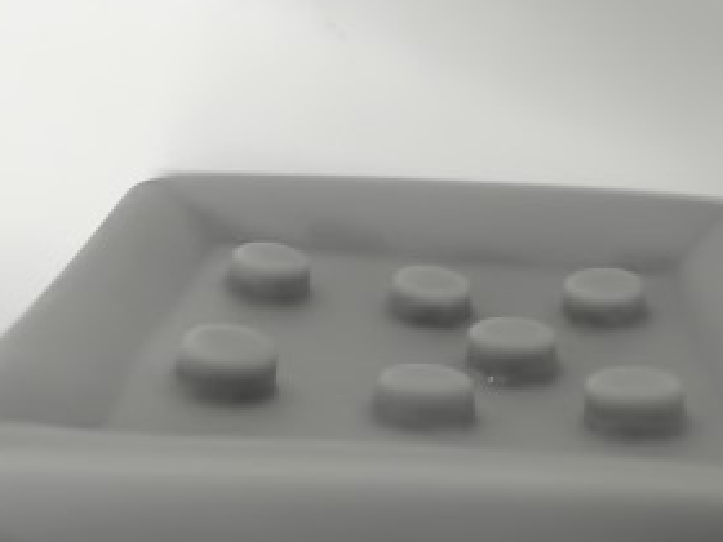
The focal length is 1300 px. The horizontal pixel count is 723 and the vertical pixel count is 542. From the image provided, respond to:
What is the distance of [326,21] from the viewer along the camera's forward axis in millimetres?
109

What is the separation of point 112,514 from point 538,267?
43 mm

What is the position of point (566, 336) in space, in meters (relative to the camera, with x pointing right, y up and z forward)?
(0.014, -0.005, 0.089)

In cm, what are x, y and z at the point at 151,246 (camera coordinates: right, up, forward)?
(-1.5, 0.2, 9.8)

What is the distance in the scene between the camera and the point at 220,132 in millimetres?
113

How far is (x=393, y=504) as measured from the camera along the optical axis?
6.7cm

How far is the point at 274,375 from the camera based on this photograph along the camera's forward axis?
0.079 m

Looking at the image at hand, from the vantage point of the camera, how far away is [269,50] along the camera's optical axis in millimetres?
110

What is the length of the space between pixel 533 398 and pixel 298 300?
2.0 centimetres

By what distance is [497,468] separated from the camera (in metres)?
0.067

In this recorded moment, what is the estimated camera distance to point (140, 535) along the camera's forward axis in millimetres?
68

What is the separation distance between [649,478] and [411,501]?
12mm

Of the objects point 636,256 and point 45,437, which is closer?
point 45,437

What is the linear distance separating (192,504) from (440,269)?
0.031m

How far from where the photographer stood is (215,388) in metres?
0.077

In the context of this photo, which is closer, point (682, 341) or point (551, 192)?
point (682, 341)

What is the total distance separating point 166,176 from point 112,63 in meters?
0.011

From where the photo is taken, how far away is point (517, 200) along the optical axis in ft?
0.355

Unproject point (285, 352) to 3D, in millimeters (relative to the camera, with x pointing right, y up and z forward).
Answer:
(-5, -5, 84)
